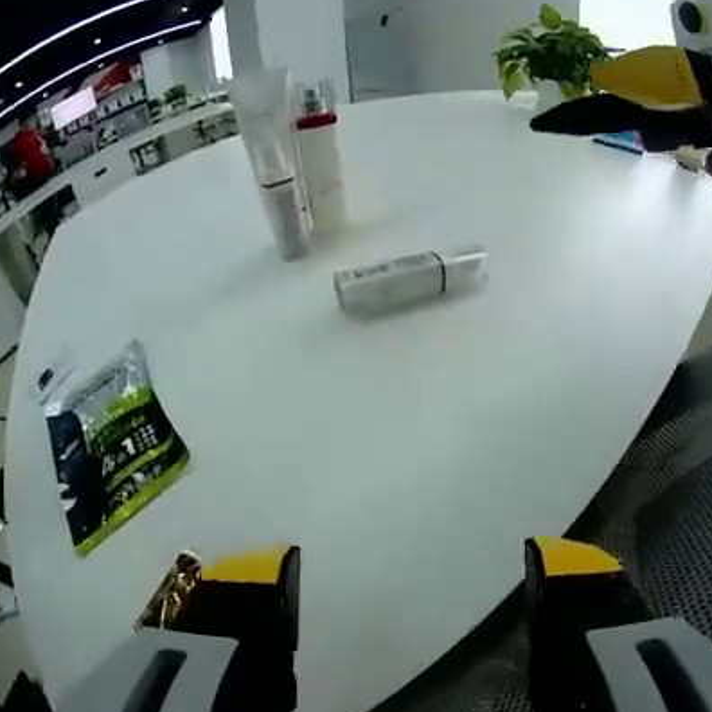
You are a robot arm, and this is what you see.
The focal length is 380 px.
How wide is the silver tube at 410,281 where the fingers would close on it, in centimetres?
3.9

How far from the green-and-black sachet at 115,443 is the silver tube at 410,281, in centimetres?
24.8

need distance the red-capped bottle at 322,166 to the white table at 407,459
Measure in centimetres.
28.2

Which is closer to where the photo was taken from, the white table or the slim tube at 286,214?
white table

Quick one: depth of the silver tube at 410,281, in centimetres?
27.8

